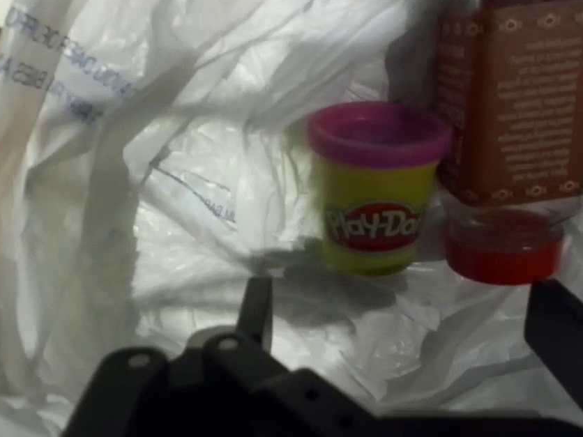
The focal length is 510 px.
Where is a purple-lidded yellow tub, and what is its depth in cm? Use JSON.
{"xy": [374, 191], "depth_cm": 17.2}
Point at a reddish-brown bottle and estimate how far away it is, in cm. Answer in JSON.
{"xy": [521, 106], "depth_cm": 16.4}
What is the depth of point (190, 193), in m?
0.212
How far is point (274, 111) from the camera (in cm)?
19.9
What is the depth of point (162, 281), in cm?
22.8
